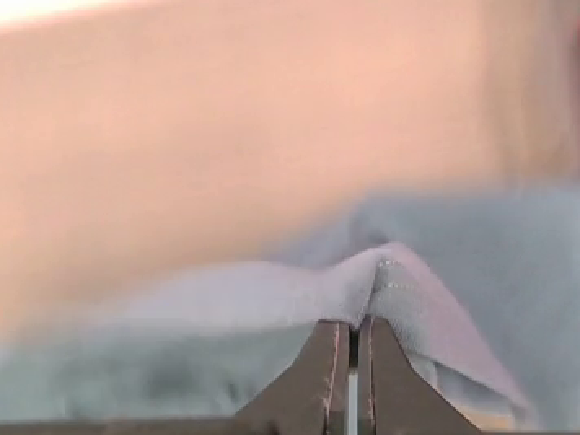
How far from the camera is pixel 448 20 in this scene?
52.3 cm

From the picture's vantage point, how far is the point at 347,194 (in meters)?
0.492

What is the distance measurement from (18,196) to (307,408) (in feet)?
1.735

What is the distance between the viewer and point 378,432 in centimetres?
7.8

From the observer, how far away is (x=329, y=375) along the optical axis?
0.101 m

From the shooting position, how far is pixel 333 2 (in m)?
0.555

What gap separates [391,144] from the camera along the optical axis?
1.631 ft

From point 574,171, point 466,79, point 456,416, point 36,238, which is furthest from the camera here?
point 36,238

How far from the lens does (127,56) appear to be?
1.920 feet

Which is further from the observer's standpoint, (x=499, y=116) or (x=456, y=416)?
(x=499, y=116)

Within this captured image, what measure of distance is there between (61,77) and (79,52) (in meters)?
0.027

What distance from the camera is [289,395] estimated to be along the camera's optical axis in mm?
94

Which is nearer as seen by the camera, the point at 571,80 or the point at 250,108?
the point at 571,80

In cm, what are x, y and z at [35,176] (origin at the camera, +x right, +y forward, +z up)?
(-21.2, 56.6, 3.3)

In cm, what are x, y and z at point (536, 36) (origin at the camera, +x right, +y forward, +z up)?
(19.8, 49.8, 14.5)

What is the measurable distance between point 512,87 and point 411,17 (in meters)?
0.106

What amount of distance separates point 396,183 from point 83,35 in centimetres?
32.1

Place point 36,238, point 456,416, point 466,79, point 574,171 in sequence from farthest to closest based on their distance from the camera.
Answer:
point 36,238
point 466,79
point 574,171
point 456,416

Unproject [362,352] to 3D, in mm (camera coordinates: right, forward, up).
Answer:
(13, 115, -25)

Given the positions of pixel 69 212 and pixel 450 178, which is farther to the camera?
pixel 69 212

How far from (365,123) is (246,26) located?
0.471 feet

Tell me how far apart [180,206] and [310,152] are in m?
0.112

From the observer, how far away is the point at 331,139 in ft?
1.676
